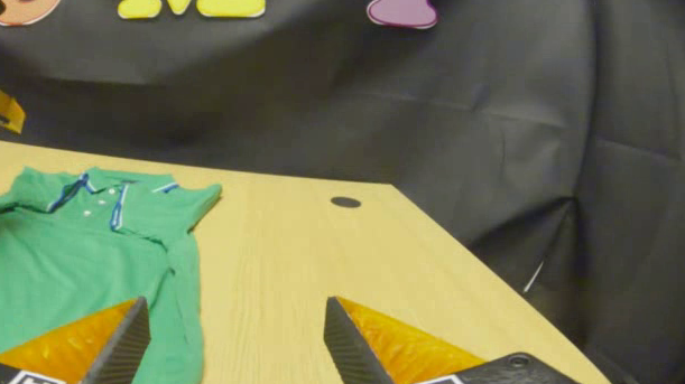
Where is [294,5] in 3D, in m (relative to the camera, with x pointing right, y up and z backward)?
(-0.077, 0.425, -0.631)

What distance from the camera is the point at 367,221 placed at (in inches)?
22.61

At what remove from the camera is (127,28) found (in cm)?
61.4

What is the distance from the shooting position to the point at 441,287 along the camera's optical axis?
0.404 m

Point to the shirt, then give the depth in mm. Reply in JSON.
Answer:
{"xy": [14, 272], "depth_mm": 240}

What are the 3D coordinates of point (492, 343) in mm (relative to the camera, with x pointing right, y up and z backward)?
(159, -169, -304)

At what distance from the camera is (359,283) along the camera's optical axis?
39.1cm

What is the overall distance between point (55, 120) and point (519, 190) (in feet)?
3.628

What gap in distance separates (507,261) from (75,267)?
0.828 metres

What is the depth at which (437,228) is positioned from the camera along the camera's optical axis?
1.896 ft

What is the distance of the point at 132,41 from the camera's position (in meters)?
0.626

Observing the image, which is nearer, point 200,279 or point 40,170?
point 200,279

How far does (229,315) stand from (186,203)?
262 mm

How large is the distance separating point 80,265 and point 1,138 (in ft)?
2.550

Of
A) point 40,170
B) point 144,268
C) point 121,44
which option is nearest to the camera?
point 144,268

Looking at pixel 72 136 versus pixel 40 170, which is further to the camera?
pixel 72 136

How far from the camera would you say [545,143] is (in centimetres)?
69.3

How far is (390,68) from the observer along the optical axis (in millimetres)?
710
